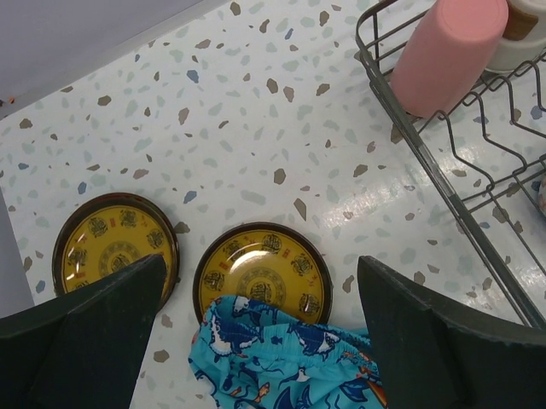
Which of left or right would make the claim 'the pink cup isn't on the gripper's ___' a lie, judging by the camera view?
right
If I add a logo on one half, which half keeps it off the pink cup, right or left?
left
